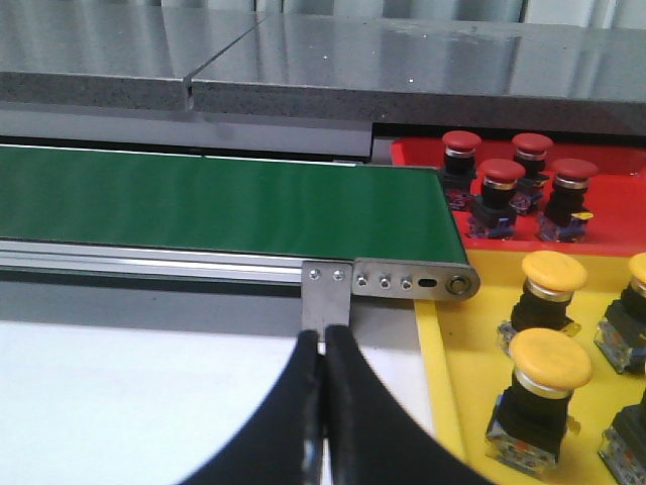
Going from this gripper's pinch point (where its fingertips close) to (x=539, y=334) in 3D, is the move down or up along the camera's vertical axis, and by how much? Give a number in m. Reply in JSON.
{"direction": "down", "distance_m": 0.021}

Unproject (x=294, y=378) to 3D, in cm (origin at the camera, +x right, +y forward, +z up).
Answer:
(-0.5, 8.9, -2.6)

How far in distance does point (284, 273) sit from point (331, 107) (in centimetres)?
31.9

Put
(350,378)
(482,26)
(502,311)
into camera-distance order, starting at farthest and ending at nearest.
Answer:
1. (482,26)
2. (502,311)
3. (350,378)

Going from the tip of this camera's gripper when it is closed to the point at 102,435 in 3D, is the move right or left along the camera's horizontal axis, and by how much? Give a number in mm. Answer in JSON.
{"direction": "left", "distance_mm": 126}

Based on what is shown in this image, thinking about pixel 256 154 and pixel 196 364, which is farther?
pixel 256 154

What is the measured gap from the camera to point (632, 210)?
1.740 ft

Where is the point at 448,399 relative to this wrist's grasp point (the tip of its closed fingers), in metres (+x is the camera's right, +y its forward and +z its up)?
(0.070, 0.165, -0.063)

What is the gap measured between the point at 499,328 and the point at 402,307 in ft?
0.24

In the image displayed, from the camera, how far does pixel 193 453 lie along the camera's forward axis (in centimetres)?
27.6

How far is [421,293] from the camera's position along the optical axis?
0.32 metres

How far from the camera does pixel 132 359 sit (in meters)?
0.33

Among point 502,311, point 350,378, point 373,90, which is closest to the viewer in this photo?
point 350,378

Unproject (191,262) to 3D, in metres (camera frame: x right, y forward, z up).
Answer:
(-0.085, 0.330, -0.021)

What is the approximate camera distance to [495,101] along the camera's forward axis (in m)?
0.57

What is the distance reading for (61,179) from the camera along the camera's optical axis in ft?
1.33

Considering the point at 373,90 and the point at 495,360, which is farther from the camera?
the point at 373,90

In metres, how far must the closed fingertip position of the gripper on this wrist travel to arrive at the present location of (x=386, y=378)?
0.22

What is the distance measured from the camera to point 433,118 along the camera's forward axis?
586 mm

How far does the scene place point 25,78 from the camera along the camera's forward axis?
0.60m

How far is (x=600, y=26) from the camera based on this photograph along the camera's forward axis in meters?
1.08

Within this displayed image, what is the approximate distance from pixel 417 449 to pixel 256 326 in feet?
1.00

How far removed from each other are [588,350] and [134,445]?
30.2cm

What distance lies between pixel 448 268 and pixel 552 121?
14.00 inches

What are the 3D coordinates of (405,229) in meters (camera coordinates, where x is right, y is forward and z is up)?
(0.061, 0.352, 0.001)

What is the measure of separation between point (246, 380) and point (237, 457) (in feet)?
0.87

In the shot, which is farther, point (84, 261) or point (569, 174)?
point (569, 174)
